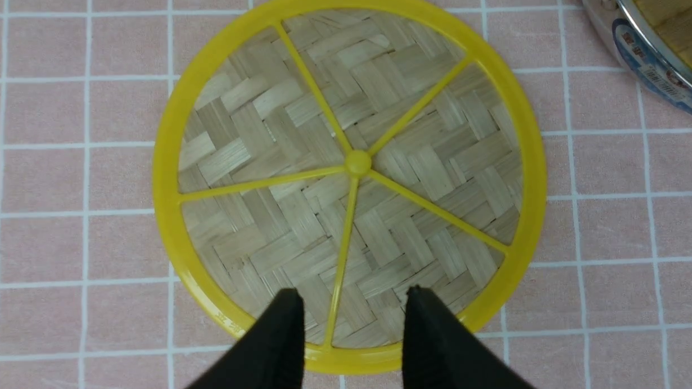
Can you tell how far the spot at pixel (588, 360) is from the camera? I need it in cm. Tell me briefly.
The spot at pixel (588, 360) sits 29.9 cm from the camera.
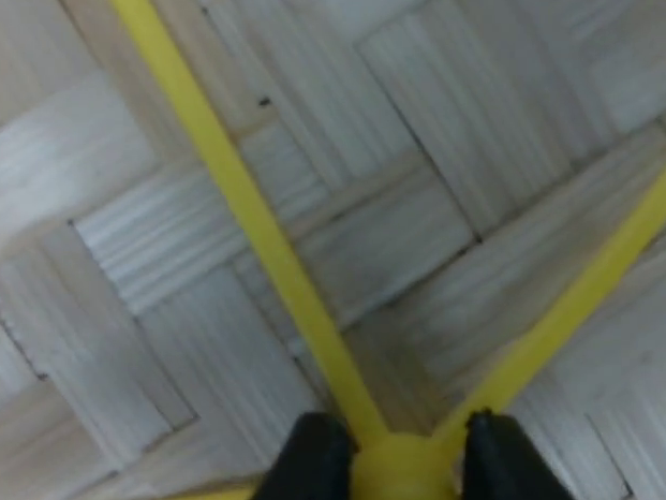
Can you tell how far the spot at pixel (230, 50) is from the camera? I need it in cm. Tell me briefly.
The spot at pixel (230, 50) sits 12.2 cm from the camera.
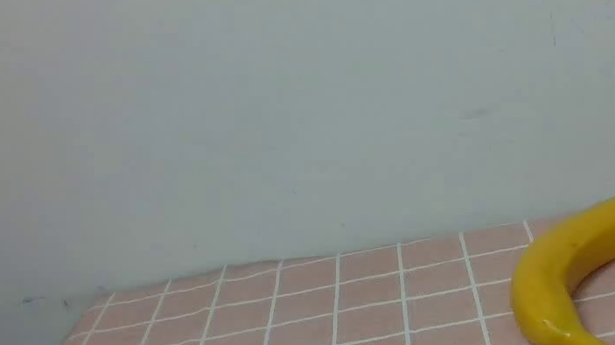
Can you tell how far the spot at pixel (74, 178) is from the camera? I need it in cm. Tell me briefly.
The spot at pixel (74, 178) sits 56.6 cm from the camera.
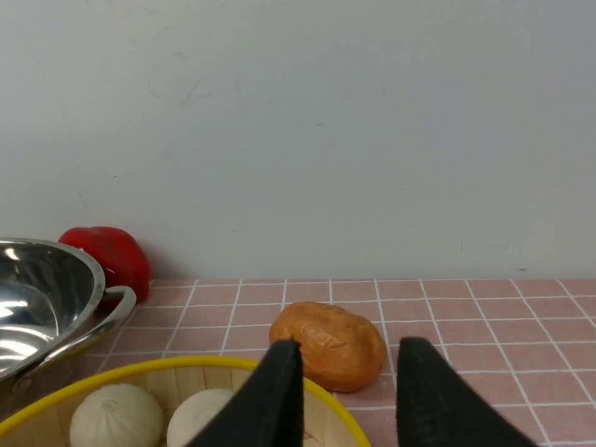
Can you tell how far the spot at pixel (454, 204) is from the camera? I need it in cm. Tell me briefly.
The spot at pixel (454, 204) sits 57.3 cm from the camera.
